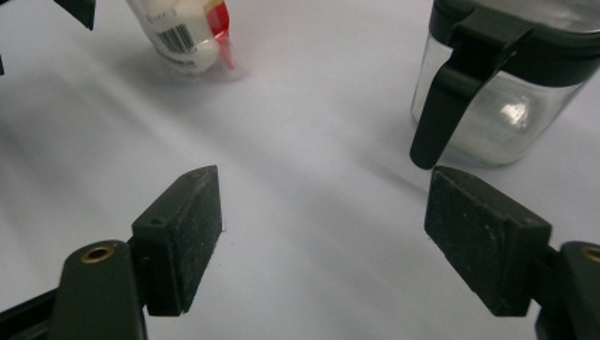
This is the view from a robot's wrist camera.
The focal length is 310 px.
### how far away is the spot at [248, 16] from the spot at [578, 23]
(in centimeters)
They're about 26.8 centimeters apart.

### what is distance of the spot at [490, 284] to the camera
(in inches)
The camera is 2.9 inches from the spot at [490, 284].

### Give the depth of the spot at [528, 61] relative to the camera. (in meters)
Roughly 0.122 meters.

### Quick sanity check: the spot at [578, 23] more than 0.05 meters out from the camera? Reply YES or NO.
YES.

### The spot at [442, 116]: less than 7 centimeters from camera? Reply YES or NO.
NO.

